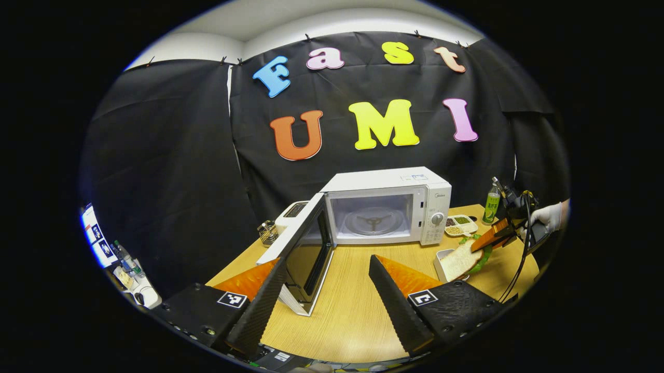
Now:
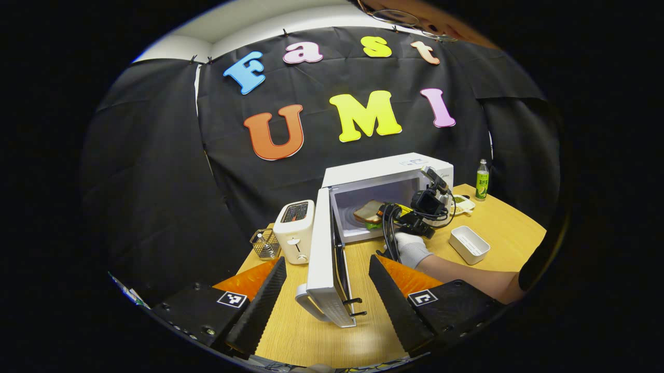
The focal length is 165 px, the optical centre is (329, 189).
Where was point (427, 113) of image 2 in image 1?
[448, 125]
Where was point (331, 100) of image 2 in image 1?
[350, 108]
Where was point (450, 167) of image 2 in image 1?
[447, 186]
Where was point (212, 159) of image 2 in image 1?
[240, 154]
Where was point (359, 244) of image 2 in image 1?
[350, 248]
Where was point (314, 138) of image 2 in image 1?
[331, 143]
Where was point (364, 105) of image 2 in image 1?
[382, 114]
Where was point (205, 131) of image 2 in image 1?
[235, 129]
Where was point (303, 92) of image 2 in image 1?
[324, 98]
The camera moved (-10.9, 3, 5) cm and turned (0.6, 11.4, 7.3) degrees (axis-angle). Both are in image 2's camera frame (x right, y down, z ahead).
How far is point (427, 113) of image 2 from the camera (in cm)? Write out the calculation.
Same point in image 1: (448, 125)
Lens distortion: too large to triangulate
Depth by eye: about 71.6 cm
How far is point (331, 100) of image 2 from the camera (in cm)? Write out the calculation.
Same point in image 1: (350, 108)
Lens distortion: too large to triangulate
Depth by eye: about 71.1 cm
